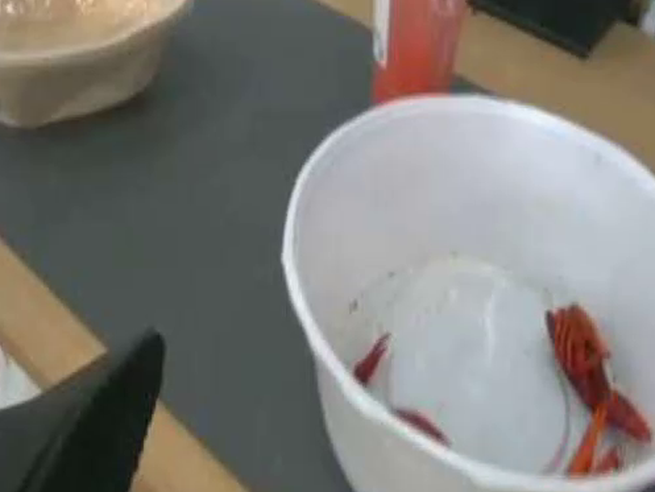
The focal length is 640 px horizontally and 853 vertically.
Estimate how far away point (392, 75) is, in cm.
48.8
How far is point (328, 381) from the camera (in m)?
0.307
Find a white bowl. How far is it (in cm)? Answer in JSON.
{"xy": [498, 182], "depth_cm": 44.2}
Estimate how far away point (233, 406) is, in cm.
37.7
